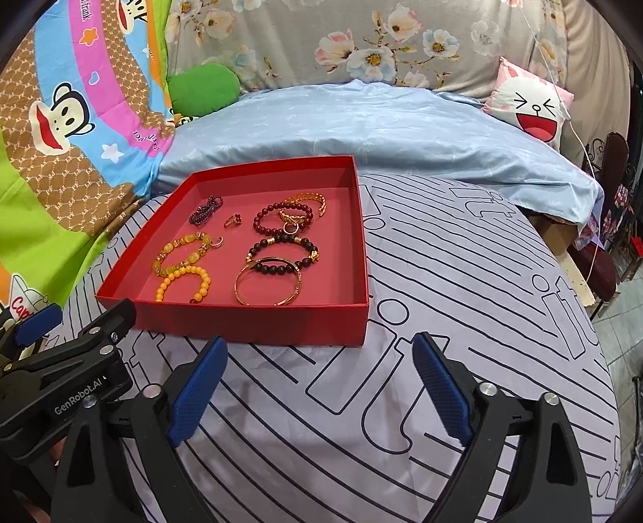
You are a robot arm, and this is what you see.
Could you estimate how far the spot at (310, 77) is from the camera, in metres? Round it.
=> Estimated at 0.94 metres.
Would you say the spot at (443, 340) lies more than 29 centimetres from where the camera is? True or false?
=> false
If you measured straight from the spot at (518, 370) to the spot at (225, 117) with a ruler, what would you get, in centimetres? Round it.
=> Around 92 centimetres, point to point.
